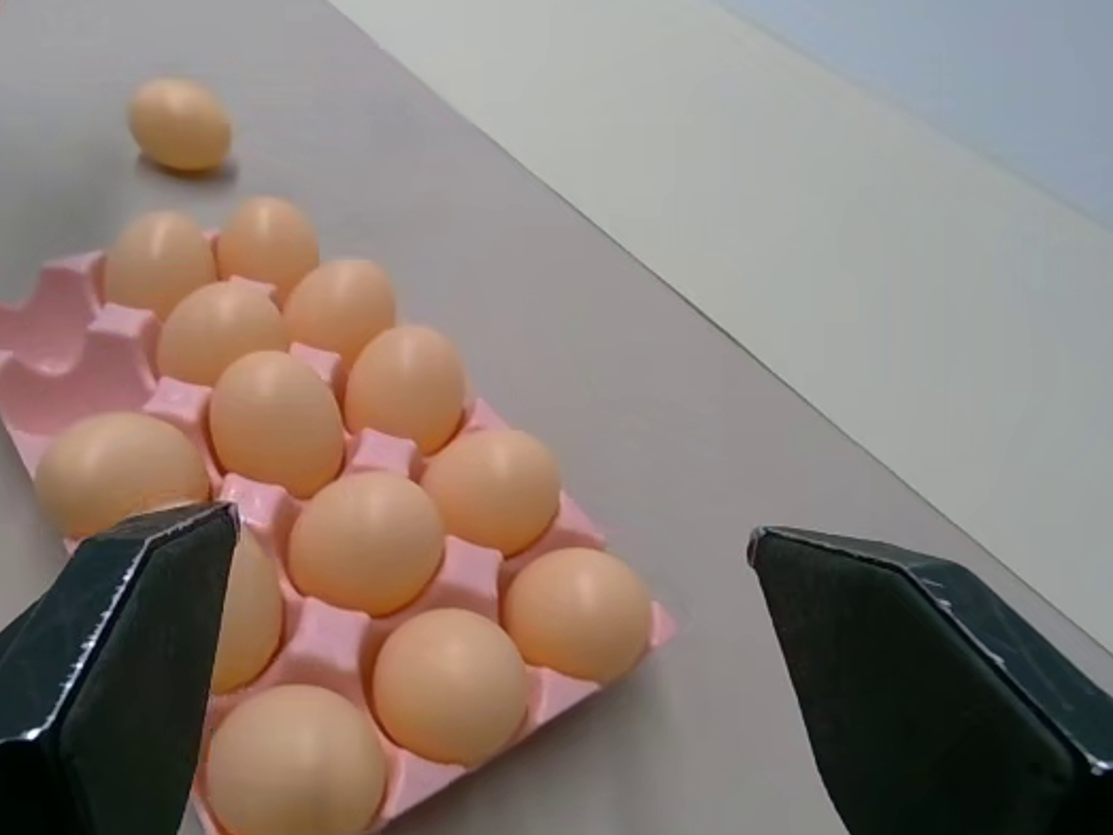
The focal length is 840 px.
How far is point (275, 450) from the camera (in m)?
0.247
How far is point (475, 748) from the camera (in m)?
0.202
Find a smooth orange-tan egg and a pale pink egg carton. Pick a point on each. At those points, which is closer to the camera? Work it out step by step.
Smooth orange-tan egg: pixel (367, 542), depth ≈ 22.3 cm
Pale pink egg carton: pixel (69, 371), depth ≈ 27.5 cm
Compare the depths: 22.3 < 27.5
Answer: smooth orange-tan egg
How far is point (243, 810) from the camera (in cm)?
18.4
